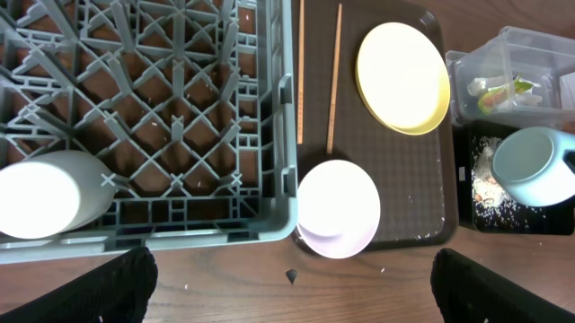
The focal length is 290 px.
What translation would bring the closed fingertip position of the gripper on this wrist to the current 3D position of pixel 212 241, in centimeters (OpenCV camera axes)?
(-6.6, 3.5, 15.7)

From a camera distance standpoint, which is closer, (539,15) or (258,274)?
(258,274)

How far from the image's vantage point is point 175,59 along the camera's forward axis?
1.133 ft

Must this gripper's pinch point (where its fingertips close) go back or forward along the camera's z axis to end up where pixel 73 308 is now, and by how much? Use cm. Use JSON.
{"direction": "back", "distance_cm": 3.0}

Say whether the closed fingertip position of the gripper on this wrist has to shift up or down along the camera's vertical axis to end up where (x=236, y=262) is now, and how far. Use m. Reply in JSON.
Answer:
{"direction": "down", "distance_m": 0.089}

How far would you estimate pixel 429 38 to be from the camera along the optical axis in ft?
1.69

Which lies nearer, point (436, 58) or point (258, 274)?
point (258, 274)

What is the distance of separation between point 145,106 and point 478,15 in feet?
2.09

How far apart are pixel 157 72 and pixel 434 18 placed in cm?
46.5

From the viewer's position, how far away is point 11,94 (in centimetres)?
28.7

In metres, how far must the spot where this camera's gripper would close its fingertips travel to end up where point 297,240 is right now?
0.30

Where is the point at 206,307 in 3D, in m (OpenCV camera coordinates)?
(-0.097, 0.169, 0.337)

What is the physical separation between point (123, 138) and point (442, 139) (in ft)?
1.56

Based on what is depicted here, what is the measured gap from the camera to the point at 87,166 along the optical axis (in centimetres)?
25.4

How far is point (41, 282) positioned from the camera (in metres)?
0.29

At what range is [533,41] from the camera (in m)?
0.49

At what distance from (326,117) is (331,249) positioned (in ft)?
0.60

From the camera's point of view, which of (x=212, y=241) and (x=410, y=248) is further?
(x=410, y=248)

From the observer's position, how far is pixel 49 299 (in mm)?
63

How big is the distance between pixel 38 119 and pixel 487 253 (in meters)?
0.67

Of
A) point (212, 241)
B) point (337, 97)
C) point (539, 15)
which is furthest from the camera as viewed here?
point (539, 15)

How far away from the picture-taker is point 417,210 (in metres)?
0.46

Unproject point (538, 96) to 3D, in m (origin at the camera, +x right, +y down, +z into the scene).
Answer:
(0.518, -0.137, 0.601)

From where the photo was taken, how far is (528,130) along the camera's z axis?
41.8 cm

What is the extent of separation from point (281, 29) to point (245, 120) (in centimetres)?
11.6

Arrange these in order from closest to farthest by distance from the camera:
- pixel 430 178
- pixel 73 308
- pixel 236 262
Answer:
pixel 73 308 < pixel 236 262 < pixel 430 178

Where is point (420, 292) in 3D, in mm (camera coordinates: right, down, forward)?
(203, 202, 449)
